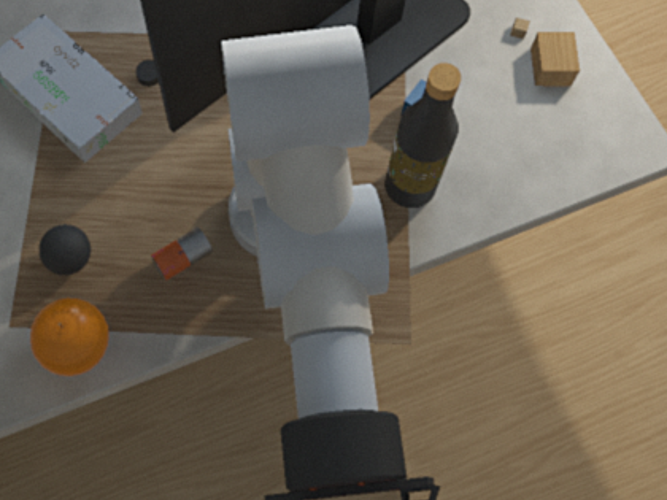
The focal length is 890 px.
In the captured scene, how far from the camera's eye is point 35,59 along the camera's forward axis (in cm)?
103.3

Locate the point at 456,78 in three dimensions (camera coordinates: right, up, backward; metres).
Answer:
(0.112, 0.158, -0.827)

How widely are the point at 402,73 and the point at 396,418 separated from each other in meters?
0.58

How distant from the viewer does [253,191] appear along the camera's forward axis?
0.86 meters

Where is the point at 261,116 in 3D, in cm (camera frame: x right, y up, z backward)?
(-4.7, 8.7, -57.7)

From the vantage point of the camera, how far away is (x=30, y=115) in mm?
1047

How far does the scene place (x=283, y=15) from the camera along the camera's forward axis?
3.074ft

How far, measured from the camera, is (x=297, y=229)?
0.63 m

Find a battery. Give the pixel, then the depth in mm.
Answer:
(181, 253), 960 mm

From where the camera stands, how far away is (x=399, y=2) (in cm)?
106.5

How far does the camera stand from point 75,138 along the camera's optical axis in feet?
3.27

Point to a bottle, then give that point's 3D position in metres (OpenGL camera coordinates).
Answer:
(424, 140), at (0.089, 0.109, -0.892)

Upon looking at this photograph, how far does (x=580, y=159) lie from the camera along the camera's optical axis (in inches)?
41.99

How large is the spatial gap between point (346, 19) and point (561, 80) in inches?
10.54
